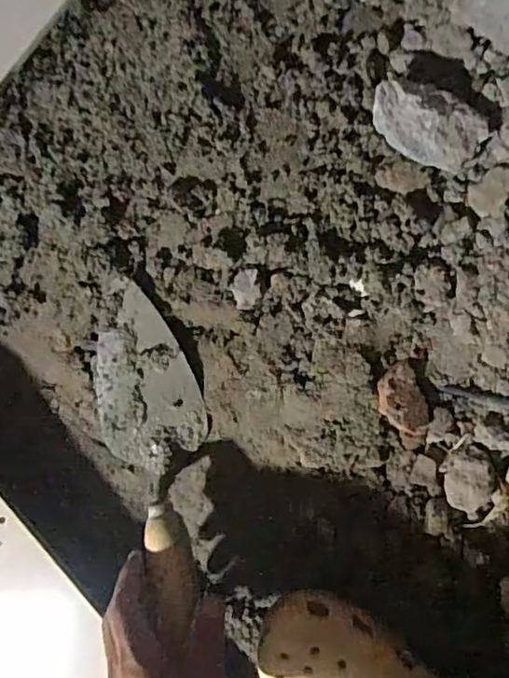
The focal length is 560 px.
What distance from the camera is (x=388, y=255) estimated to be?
42.7cm

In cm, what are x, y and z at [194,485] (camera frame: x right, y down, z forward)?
(-5.1, 12.5, 47.8)

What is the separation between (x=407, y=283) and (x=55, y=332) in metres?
0.303

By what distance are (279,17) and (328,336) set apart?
0.791ft

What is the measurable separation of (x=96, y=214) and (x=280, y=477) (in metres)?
0.265

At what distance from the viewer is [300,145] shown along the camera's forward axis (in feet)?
1.425

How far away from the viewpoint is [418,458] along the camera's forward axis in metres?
0.440

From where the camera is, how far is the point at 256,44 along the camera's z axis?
0.427 meters

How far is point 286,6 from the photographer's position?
0.418 metres

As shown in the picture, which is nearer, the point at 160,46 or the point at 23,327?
the point at 160,46

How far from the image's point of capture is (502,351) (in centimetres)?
42.4

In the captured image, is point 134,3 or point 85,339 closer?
point 134,3

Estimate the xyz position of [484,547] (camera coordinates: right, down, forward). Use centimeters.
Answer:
(18.2, 16.6, 43.1)

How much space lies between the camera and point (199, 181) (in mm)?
450

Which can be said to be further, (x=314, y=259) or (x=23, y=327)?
(x=23, y=327)

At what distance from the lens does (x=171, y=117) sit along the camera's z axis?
1.456ft

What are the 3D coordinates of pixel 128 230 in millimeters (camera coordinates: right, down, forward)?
(-103, -88, 468)

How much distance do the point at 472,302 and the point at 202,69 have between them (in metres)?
0.272

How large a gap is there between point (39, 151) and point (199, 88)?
0.476 feet

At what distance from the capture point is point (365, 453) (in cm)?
44.6

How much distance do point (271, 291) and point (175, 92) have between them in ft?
0.555
